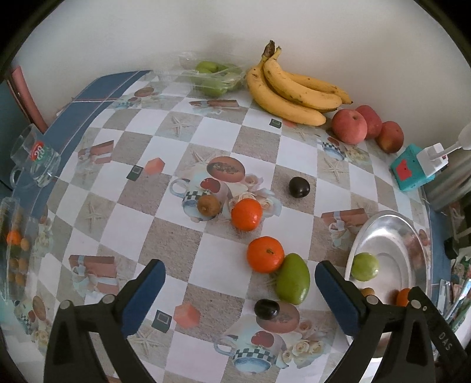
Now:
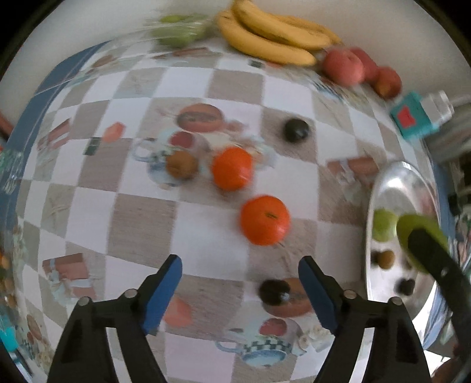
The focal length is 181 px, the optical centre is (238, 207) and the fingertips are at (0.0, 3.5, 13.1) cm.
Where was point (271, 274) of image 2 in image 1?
[266, 295]
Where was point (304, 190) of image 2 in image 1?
[299, 235]
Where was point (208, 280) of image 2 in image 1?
[217, 293]
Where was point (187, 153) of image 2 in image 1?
[214, 197]
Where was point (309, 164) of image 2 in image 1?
[307, 215]
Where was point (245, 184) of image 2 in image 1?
[254, 226]
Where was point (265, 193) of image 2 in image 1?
[268, 235]
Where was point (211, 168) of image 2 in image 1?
[230, 211]
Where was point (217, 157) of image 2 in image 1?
[235, 203]
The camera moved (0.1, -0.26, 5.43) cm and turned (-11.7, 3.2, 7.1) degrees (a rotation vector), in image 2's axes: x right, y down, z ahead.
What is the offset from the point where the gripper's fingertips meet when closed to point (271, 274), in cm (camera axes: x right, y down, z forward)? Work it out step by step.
Match in image 1: (266, 295)
Lens distortion: too large to triangulate
Depth ≈ 15.1 cm
Right of the camera ≈ 2.9 cm
Down from the camera ≈ 5.9 cm
Offset = (right, down, depth) - fingertips = (2.9, 5.9, 15.1) - (0.0, 3.5, 13.1) = (2.9, 2.4, 2.0) cm
Between the fingers? no
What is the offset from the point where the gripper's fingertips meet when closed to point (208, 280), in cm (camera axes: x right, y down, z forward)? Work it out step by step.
Match in image 1: (217, 293)
Lens distortion: too large to triangulate
Depth ≈ 14.4 cm
Right of the camera ≈ -2.6 cm
Down from the camera ≈ 6.2 cm
Offset = (right, down, depth) - fingertips = (-2.6, 6.2, 14.4) - (0.0, 3.5, 13.1) = (-2.6, 2.7, 1.3) cm
Between the fingers? no
